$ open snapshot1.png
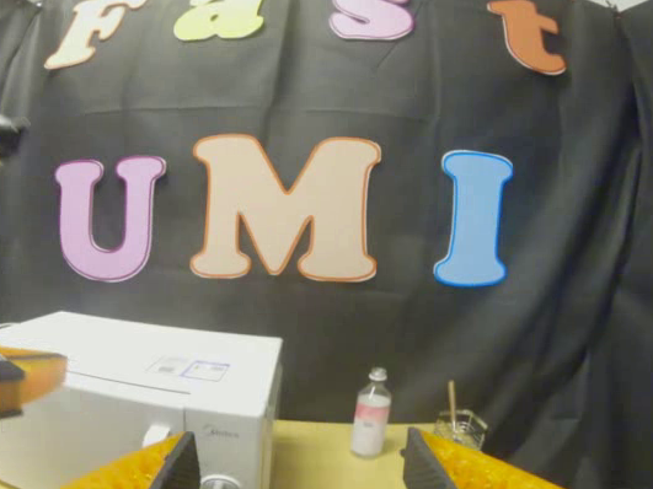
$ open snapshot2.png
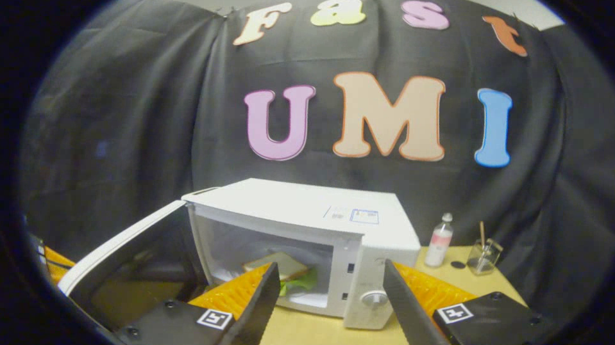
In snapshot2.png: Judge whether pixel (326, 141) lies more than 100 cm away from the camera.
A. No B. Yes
A. No
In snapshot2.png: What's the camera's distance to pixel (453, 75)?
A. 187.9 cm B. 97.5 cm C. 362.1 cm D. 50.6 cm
D. 50.6 cm
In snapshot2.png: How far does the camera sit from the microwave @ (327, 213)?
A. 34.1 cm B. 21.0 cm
A. 34.1 cm
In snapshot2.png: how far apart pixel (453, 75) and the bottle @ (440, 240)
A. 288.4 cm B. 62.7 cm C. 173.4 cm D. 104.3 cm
B. 62.7 cm
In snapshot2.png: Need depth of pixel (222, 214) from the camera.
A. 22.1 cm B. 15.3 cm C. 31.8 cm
C. 31.8 cm
